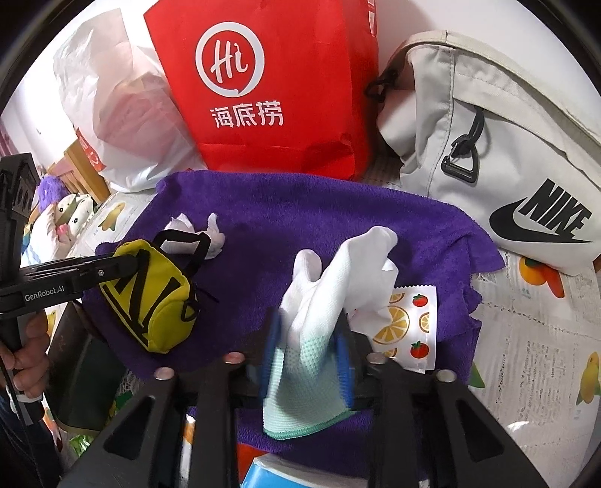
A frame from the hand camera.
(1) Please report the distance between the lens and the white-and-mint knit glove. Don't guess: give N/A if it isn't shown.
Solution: 103 mm
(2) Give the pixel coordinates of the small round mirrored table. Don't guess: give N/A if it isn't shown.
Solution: N/A
